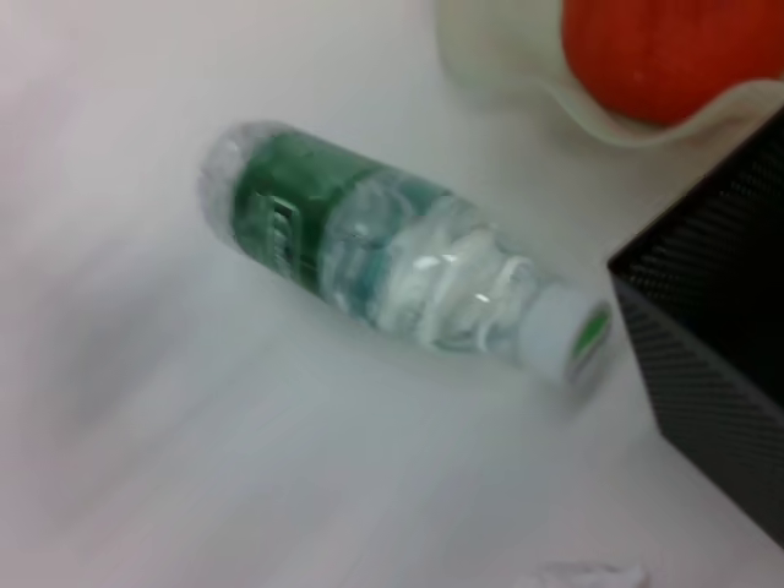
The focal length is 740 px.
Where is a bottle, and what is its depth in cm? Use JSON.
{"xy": [381, 256], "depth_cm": 25.9}
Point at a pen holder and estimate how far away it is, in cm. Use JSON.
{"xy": [723, 369], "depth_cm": 14.9}
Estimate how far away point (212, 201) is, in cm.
31.3
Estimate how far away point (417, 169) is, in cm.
34.5
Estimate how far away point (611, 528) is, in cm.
23.7
